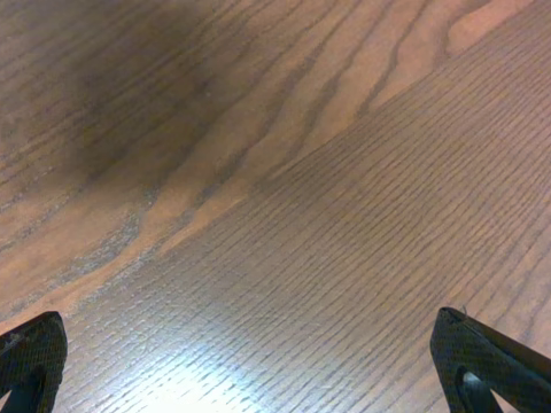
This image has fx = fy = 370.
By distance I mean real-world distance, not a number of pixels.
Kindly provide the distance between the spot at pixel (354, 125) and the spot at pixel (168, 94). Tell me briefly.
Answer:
Straight line: 4.4 in.
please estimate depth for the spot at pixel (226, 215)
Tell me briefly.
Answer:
Maybe 8.2 in.
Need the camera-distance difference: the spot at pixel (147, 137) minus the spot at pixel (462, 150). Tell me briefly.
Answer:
Close to -1.7 in.
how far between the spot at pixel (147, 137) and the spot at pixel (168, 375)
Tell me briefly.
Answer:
It's about 5.1 in.
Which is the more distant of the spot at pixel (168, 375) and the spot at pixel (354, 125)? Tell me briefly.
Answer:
The spot at pixel (354, 125) is farther.
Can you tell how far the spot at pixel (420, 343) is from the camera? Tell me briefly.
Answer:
Depth: 9.0 in.
